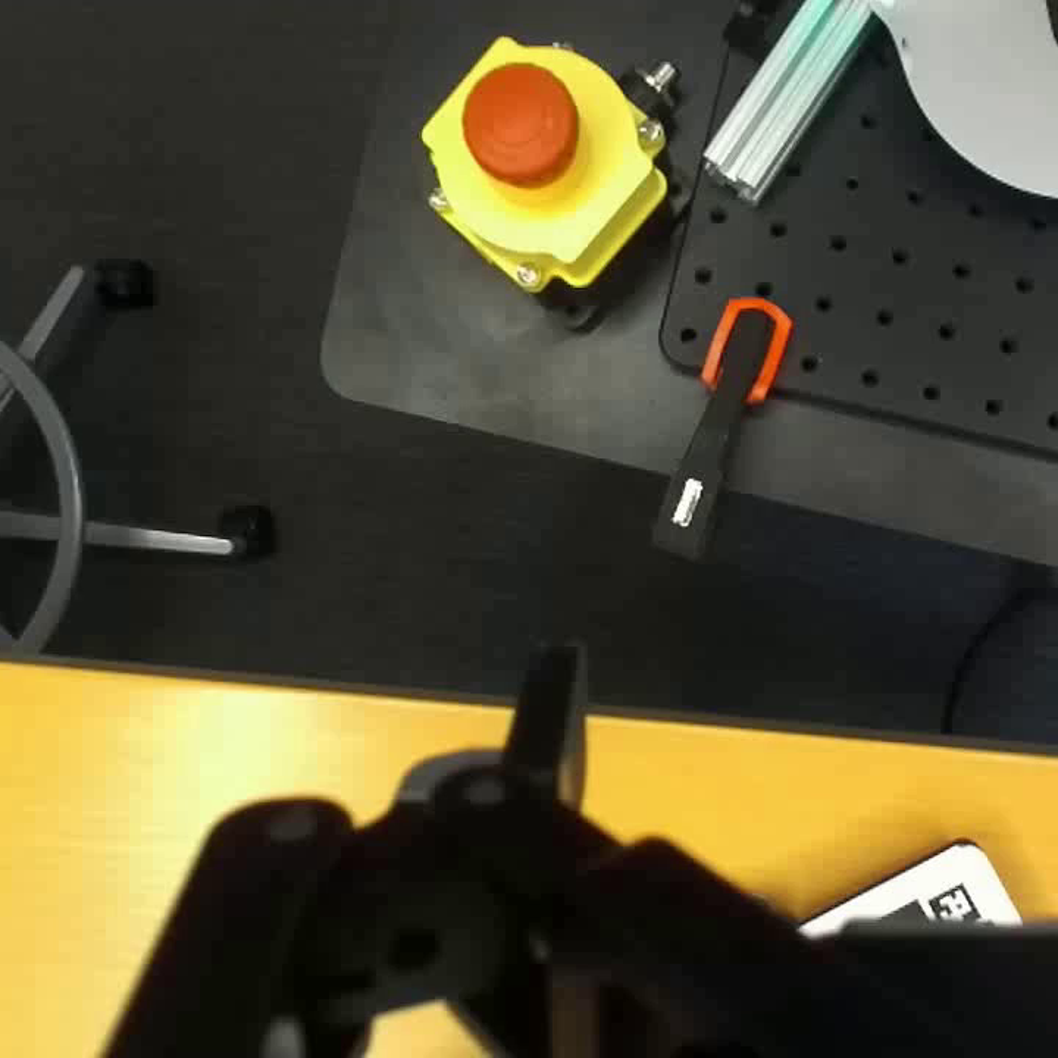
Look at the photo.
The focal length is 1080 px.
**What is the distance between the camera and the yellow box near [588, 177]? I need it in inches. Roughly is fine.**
about 15 inches

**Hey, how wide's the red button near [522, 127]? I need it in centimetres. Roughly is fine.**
about 4 centimetres

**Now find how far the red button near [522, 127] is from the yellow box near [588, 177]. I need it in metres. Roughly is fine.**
about 0.03 metres

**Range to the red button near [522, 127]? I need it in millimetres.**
about 352 millimetres

